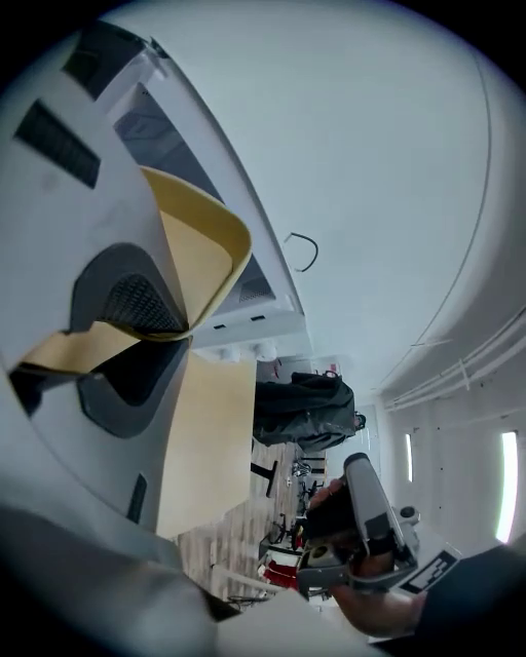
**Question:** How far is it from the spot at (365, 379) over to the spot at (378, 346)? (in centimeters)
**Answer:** 137

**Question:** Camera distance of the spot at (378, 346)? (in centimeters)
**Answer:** 145

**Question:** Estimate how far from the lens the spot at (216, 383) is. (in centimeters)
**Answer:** 37

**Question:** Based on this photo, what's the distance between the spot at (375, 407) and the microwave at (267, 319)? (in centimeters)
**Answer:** 535

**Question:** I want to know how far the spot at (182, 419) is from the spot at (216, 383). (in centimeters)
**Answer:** 12

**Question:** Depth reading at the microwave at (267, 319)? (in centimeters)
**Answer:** 24

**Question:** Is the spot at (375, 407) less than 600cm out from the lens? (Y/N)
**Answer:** Y

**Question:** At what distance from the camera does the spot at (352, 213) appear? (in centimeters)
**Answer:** 51

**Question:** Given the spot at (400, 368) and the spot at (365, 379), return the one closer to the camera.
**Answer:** spot at (400, 368)

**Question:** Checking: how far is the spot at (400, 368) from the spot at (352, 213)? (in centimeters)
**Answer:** 261

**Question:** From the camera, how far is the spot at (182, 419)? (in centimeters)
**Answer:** 25

